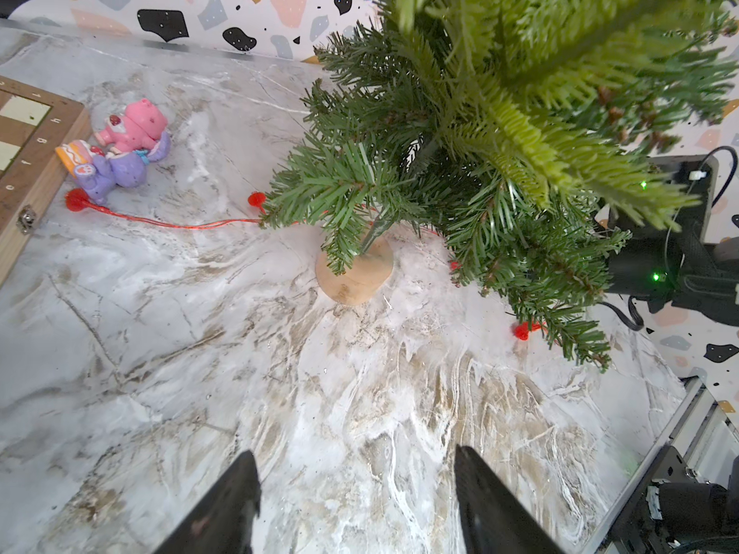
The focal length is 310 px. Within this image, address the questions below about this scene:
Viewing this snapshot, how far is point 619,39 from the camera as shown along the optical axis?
3.54 inches

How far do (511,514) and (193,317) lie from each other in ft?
0.909

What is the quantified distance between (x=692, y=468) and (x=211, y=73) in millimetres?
856

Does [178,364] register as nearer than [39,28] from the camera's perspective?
Yes

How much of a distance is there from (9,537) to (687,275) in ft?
1.686

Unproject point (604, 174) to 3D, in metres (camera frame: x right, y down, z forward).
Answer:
(0.067, -0.027, 0.092)

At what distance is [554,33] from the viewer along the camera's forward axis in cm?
9.7

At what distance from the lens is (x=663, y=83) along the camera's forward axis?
0.383 feet

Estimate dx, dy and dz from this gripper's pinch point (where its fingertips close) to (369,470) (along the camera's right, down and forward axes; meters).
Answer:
(0.002, 0.109, 0.179)

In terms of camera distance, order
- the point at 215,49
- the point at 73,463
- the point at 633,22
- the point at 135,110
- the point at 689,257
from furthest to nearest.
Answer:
the point at 215,49 → the point at 135,110 → the point at 689,257 → the point at 73,463 → the point at 633,22

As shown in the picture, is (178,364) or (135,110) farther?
(135,110)

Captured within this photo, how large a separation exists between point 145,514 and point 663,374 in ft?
2.418

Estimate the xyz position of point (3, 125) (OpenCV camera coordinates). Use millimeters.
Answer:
(-299, -116, 248)

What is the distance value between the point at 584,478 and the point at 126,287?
52.2 cm

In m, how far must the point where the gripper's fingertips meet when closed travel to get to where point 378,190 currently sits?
0.121

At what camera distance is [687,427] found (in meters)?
0.498

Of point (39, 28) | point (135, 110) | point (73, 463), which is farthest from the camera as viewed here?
point (39, 28)

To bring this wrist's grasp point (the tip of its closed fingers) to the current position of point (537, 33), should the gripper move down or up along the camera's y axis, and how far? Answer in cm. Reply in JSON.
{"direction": "up", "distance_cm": 12.3}

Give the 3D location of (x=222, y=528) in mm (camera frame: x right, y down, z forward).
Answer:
(-31, 49, 62)

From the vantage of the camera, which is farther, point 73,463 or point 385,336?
point 385,336

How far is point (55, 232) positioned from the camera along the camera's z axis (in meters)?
0.255

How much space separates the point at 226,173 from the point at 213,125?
0.242ft

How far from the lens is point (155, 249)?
11.14 inches

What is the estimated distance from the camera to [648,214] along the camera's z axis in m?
0.090

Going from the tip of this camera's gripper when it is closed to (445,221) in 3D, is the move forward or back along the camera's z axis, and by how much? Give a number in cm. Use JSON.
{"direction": "forward", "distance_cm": 11.7}

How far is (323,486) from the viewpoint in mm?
251

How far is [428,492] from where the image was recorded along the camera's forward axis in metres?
0.286
